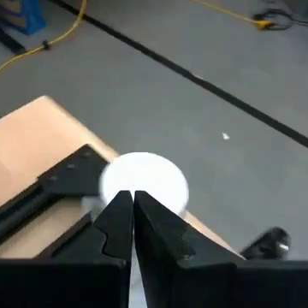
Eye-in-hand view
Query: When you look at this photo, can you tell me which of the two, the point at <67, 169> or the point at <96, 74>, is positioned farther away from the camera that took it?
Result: the point at <96, 74>
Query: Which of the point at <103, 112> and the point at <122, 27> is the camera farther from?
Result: the point at <122, 27>
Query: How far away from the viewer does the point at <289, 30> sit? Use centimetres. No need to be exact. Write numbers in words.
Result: two hundred thirty-four centimetres
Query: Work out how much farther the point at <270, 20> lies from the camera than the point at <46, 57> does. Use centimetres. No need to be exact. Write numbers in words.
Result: forty-seven centimetres
